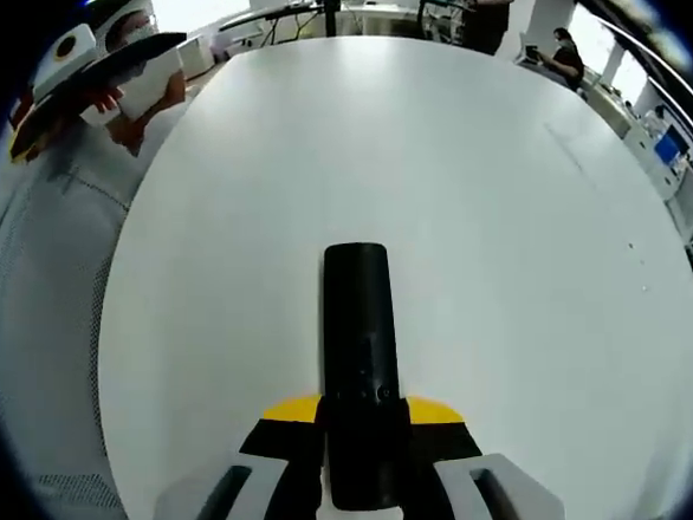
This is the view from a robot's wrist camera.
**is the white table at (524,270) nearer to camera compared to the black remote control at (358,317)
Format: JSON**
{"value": false}

